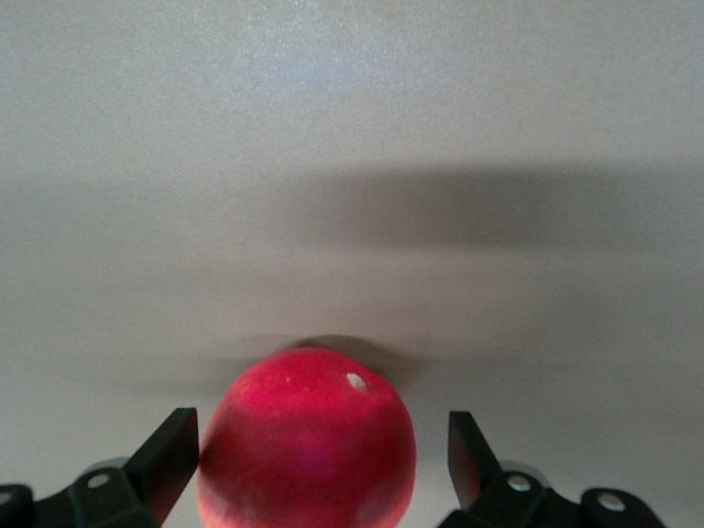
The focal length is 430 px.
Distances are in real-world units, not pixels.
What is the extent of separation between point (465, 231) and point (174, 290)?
12.3cm

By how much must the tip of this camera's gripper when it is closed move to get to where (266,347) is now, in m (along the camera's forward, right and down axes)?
(0.021, -0.028, -0.024)

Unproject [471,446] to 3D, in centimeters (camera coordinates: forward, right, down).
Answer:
(12.2, 3.4, 5.2)

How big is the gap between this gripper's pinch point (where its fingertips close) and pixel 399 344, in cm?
4.2

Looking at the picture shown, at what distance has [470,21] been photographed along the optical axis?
14.0 cm

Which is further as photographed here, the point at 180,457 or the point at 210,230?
the point at 210,230

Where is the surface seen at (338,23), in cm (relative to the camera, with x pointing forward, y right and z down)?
(14.5, -0.6, -8.3)

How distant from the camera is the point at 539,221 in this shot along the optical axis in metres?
0.157

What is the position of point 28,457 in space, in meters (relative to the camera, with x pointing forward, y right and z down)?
(0.221, -0.171, 0.100)

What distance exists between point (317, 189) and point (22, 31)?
4.85 inches

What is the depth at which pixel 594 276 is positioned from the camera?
160 mm

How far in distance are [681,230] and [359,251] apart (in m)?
0.117

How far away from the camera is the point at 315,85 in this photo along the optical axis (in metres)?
0.151

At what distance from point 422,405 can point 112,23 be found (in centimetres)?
19.2

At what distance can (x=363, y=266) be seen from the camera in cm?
16.9

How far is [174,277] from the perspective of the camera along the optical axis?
0.590 ft

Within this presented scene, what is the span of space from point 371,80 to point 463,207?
0.056 meters

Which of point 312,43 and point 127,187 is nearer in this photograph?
point 312,43

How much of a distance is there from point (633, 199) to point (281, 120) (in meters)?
0.130

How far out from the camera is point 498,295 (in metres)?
0.167

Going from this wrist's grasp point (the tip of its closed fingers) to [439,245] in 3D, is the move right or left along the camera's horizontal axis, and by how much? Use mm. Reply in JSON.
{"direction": "right", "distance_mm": 43}

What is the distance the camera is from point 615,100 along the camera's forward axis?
0.142 meters

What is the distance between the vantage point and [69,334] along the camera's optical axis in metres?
0.195

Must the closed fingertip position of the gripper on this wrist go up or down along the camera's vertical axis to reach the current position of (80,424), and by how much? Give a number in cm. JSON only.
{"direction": "down", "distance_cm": 1.9}
